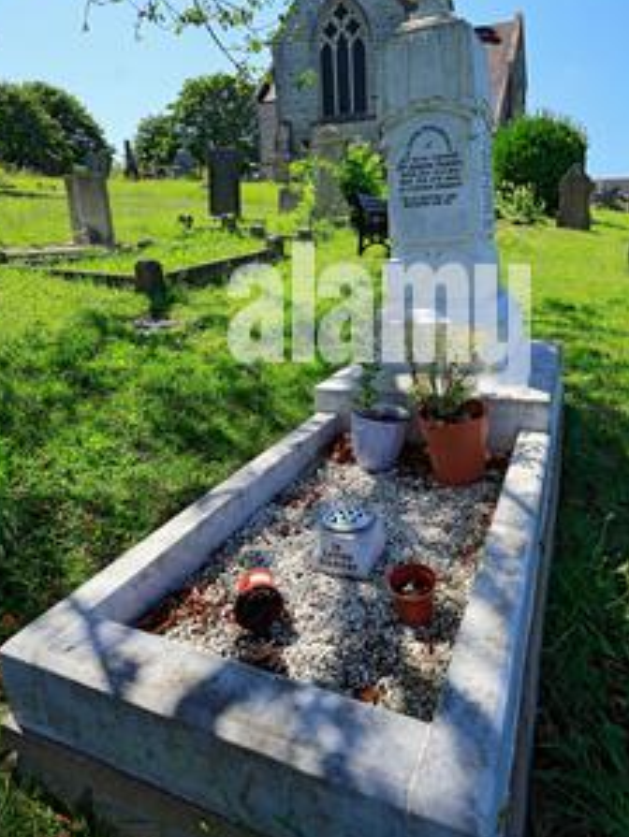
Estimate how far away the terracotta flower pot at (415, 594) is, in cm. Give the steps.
Endpoints: (412, 560), (412, 627)
Physical size ≈ 23.3 cm
Size in the image = 627 - 560 = 67 px
Focal length ≈ 610 px
Depth = focal length * physical size / size in the image = 610 * 23.3 / 67 = 212.1 cm
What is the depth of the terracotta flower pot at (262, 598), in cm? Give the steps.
Endpoints: (258, 568), (258, 636)
Physical size ≈ 22.8 cm
Size in the image = 636 - 568 = 68 px
Depth = focal length * physical size / size in the image = 610 * 22.8 / 68 = 204.5 cm
